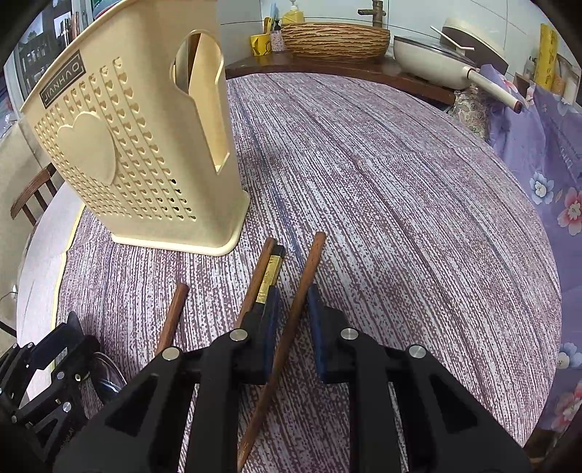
Which object lies further away from the lens, the point at <210, 257> or the point at <187, 207>? Tell me briefly. Answer: Probably the point at <210, 257>.
How much farther from the viewer is the point at <456, 190> than the point at <108, 156>? Tell me briefly. Answer: By about 99 mm.
Between the point at <375, 180> and the point at <280, 347>, which is at greater depth? Tell me briefly. Answer: My answer is the point at <375, 180>.
What's the distance from my viewpoint to the point at <172, 315>? Tell me briefly. Answer: It's roughly 118 mm from the lens.
